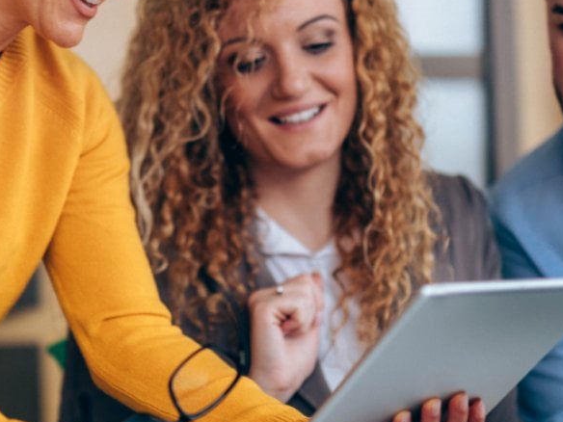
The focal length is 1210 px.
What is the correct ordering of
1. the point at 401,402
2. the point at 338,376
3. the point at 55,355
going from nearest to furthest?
the point at 401,402 < the point at 338,376 < the point at 55,355

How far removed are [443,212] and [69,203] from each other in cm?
72

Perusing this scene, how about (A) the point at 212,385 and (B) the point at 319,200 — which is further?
(B) the point at 319,200

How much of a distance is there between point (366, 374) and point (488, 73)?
2422 mm

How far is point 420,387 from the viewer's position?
3.50ft

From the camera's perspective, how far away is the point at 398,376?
102 cm

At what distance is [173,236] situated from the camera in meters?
1.76

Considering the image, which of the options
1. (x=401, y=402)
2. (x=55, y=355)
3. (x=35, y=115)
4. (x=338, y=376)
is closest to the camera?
(x=401, y=402)

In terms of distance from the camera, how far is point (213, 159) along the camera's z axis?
1.82 metres

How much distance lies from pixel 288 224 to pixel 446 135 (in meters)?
1.53

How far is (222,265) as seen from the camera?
1.72 meters

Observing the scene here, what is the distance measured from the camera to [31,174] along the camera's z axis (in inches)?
52.3

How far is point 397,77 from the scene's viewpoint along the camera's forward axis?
1.94m

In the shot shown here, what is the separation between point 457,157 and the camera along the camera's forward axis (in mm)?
3297

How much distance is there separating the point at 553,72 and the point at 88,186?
0.90 m

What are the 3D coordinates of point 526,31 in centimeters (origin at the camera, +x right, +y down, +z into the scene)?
(66, -48, 333)

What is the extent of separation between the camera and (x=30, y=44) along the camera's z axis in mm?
1374

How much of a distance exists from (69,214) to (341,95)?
23.3 inches

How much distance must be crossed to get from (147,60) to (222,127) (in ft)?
0.54

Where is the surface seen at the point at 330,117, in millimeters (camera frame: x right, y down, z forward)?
(72, -139, 1806)

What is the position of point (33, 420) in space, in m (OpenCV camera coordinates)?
(-0.59, 0.50, 2.83)

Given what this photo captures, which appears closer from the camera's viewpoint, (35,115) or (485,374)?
(485,374)

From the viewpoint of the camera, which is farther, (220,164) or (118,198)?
(220,164)
